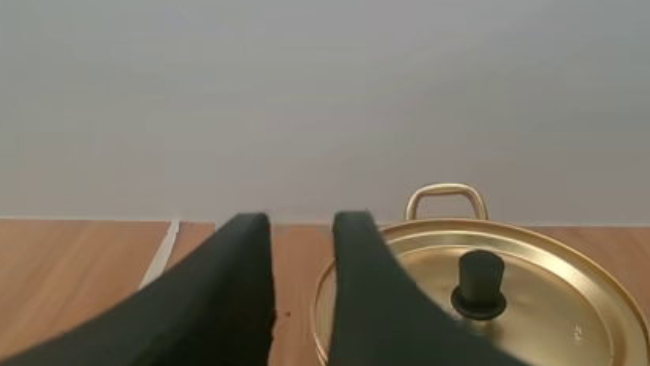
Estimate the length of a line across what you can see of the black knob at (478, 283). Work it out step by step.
Actual size ≈ 3.4 cm
Edges: (478, 250), (478, 319)
Size in pixels = 319 - 250 = 69 px
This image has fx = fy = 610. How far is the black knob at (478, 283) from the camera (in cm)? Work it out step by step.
Depth = focal length * actual size / size in pixels = 610 * 3.4 / 69 = 30.1 cm
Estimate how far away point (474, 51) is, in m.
0.474
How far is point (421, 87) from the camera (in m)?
0.485
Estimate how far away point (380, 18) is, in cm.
46.3
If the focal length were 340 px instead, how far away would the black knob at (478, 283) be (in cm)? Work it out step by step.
Depth = focal length * actual size / size in pixels = 340 * 3.4 / 69 = 16.8 cm
